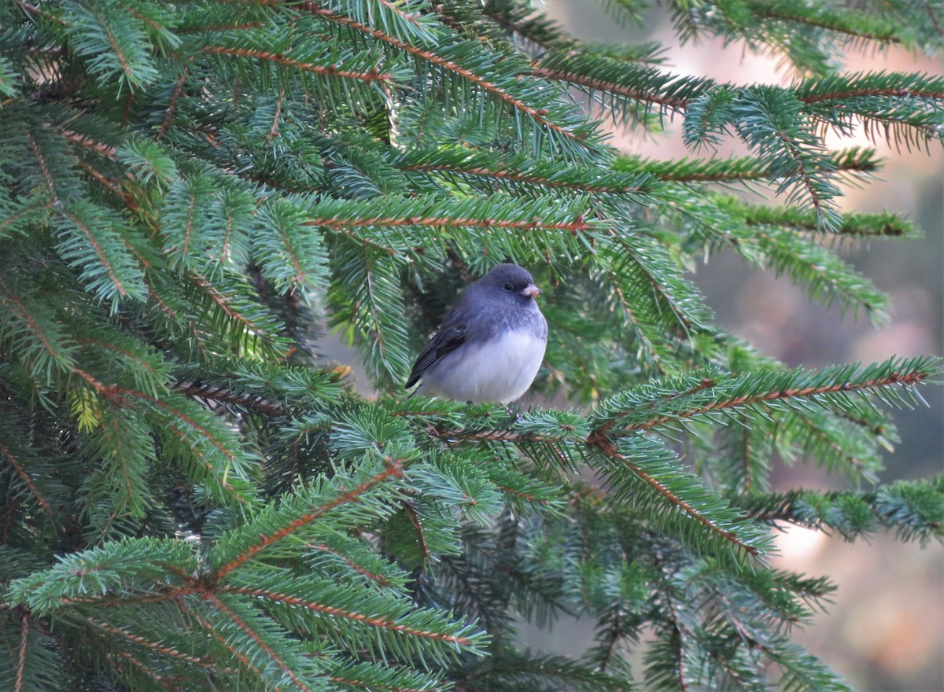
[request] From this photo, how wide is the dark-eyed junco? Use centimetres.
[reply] 8.0
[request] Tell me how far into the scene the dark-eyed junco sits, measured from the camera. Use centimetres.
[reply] 73.2
